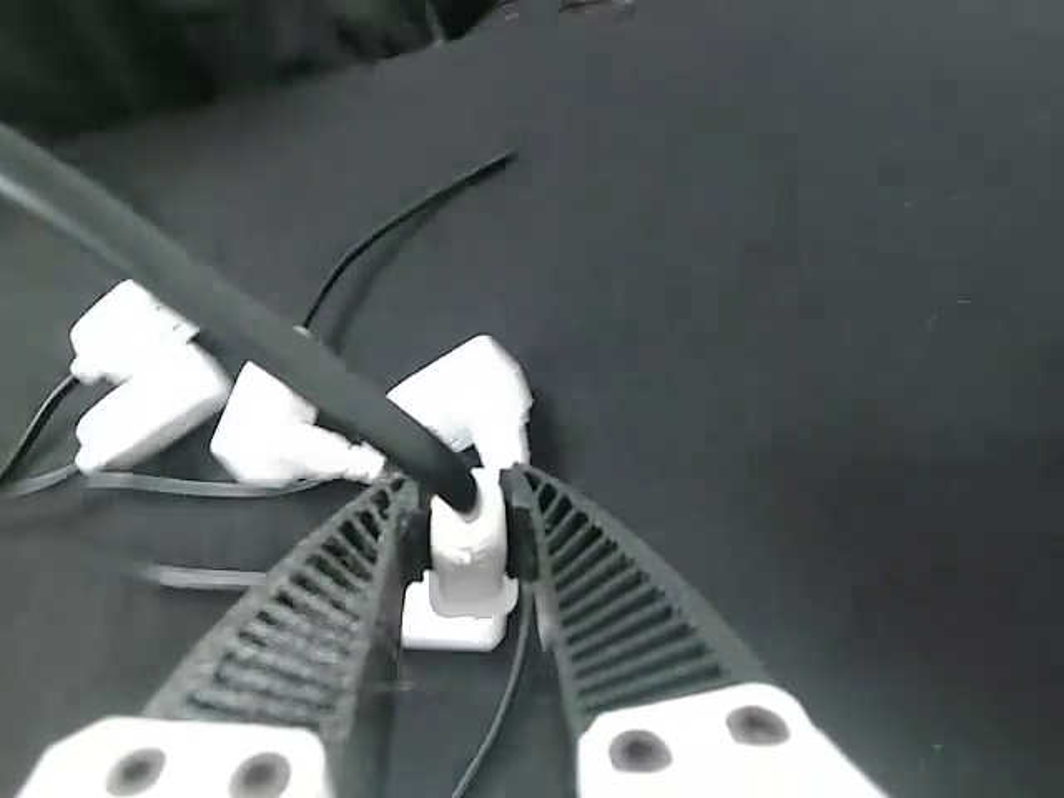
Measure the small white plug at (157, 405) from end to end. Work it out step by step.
Physical size ≈ 6.1 cm
Edges: (83, 471), (211, 360)
Size in pixels = √((211 − 83)² + (471 − 360)²) = 169 px
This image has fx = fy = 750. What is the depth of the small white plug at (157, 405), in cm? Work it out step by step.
Distance = focal length × physical size ÷ size in pixels = 750 × 6.1 ÷ 169 = 27.1 cm
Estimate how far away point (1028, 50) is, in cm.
29.8
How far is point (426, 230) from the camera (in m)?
0.325
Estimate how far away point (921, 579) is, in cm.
21.4
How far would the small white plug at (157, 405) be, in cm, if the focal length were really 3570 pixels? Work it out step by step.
Distance = focal length × physical size ÷ size in pixels = 3570 × 6.1 ÷ 169 = 128.9 cm
